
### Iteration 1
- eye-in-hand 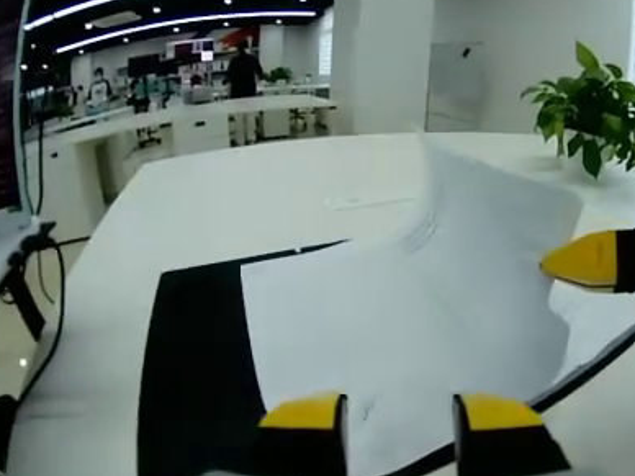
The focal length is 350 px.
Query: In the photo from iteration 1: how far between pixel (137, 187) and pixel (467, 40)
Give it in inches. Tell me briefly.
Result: Estimated: 138.0 inches.

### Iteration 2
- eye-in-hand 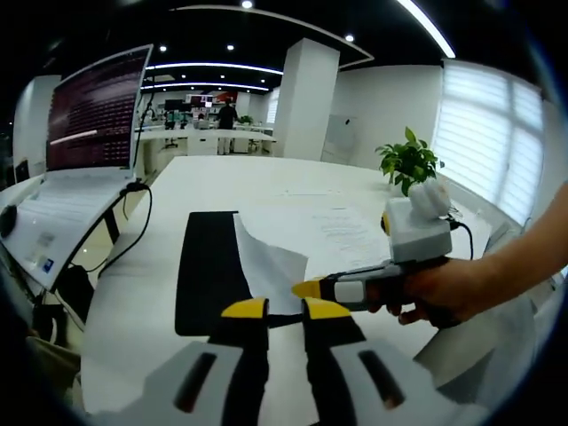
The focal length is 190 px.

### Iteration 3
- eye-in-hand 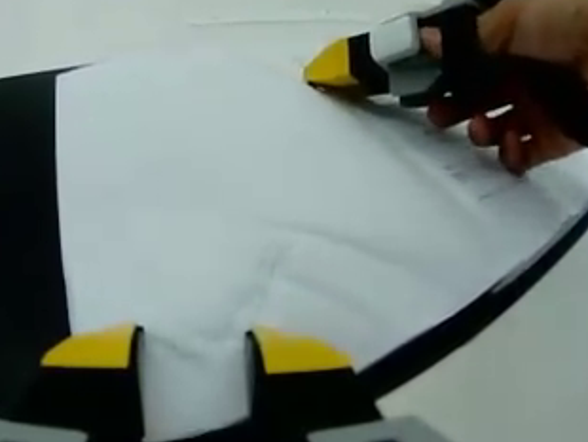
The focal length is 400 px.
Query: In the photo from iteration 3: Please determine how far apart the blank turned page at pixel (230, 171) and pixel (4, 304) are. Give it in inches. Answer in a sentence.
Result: The distance is about 4.8 inches.
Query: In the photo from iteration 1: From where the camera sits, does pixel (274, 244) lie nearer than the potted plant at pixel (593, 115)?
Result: Yes
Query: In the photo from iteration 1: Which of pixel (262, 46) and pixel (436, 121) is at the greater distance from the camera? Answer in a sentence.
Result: Pixel (262, 46) is the farther one.
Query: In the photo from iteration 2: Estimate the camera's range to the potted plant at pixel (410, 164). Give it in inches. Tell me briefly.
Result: Around 30.8 inches.
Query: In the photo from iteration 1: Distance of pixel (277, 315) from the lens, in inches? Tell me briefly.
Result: About 13.1 inches from the camera.
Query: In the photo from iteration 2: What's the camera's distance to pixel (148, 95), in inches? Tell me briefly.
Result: Approximately 162.0 inches.
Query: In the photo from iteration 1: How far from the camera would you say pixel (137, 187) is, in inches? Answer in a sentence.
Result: That's 30.0 inches.
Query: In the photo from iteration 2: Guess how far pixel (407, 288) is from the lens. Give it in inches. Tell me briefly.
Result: 5.1 inches or so.
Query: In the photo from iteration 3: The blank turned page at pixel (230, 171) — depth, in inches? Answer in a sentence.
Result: The depth is 7.7 inches.
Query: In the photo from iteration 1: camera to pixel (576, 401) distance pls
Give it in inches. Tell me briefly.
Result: Close to 7.6 inches.
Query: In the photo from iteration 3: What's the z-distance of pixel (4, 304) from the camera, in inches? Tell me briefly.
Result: 4.5 inches from the camera.
